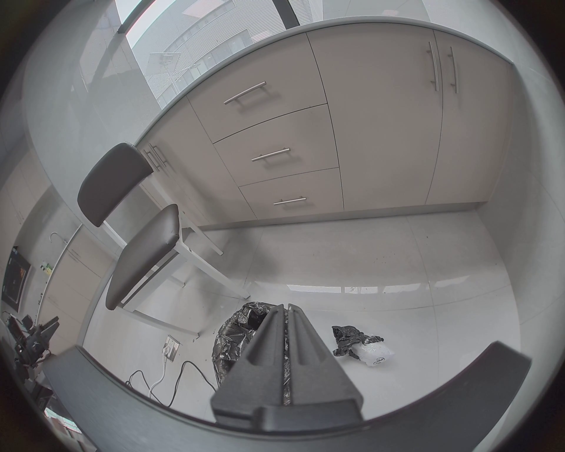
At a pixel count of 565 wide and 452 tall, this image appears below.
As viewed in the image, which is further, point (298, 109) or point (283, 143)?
point (283, 143)

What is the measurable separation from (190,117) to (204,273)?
82.0 centimetres

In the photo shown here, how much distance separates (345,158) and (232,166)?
0.445m

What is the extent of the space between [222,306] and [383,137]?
3.086ft

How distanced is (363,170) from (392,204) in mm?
221

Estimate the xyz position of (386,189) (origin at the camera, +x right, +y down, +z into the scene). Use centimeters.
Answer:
(41.1, -14.2, 51.9)

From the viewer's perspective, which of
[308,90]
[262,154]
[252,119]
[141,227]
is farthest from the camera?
[141,227]

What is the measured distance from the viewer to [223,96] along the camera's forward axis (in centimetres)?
38.9

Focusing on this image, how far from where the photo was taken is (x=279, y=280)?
666mm

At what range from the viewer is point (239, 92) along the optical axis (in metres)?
0.376

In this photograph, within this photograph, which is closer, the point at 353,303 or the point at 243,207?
the point at 353,303

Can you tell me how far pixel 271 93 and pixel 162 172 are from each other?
0.736m

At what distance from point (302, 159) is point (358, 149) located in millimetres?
198

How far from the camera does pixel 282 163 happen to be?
553 millimetres

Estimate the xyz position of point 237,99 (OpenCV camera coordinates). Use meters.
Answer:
(-0.143, -0.405, 0.394)

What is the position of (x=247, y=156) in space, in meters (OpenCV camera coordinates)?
(-0.131, -0.269, 0.556)

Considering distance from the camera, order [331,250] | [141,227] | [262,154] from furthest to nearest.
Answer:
[141,227], [331,250], [262,154]

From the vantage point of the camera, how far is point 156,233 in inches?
15.76

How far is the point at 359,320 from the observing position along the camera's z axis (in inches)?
17.57

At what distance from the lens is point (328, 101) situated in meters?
0.354

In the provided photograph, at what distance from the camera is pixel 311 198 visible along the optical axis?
65.0 cm

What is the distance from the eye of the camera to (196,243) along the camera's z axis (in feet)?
3.579
